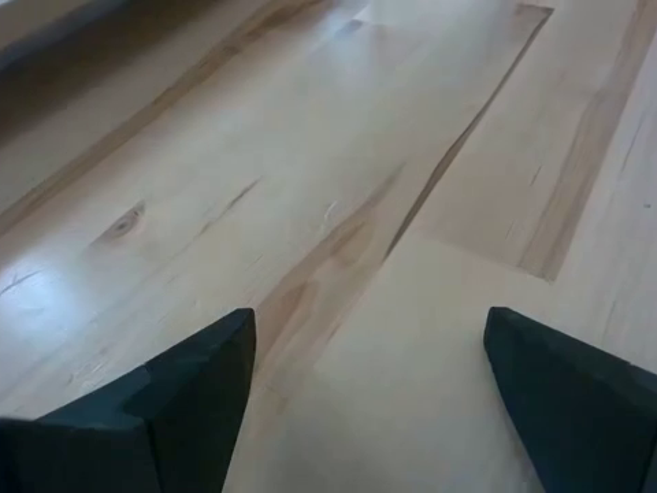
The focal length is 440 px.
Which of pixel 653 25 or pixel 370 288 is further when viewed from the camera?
pixel 653 25

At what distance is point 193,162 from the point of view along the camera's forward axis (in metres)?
0.168

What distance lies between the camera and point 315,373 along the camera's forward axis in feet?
0.366

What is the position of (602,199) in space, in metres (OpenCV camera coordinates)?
(0.084, -0.015, 0.135)

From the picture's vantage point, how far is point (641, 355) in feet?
0.343

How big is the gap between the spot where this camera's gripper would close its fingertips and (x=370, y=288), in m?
0.018

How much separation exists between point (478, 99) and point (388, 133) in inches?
1.57

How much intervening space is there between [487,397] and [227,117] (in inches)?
5.63

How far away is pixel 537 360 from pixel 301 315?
0.061 metres

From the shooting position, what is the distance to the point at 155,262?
0.459 feet

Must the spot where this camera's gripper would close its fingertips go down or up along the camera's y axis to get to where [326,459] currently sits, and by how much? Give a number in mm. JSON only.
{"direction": "down", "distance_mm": 28}

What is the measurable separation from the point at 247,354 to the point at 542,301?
0.254 feet

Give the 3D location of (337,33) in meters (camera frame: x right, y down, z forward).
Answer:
(0.004, -0.103, 0.215)

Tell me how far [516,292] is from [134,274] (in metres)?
0.113

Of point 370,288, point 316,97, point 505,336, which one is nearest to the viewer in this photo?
point 505,336

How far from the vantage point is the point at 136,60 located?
0.726 ft

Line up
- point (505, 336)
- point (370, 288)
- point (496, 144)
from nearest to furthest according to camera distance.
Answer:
point (505, 336)
point (370, 288)
point (496, 144)

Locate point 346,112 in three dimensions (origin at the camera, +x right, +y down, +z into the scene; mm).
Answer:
(7, -53, 176)

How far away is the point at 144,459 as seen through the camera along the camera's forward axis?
0.057 metres

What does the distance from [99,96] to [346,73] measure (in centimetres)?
11.5

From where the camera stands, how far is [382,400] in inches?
4.15

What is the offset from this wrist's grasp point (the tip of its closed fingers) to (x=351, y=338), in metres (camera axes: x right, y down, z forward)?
(-0.005, 0.004, 0.007)

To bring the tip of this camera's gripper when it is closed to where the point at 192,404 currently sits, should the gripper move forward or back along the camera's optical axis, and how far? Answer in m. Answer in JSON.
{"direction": "back", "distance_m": 0.039}

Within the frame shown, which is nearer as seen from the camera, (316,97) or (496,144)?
(496,144)

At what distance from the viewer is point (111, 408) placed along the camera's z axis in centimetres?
6.0

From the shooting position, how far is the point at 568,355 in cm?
7.7
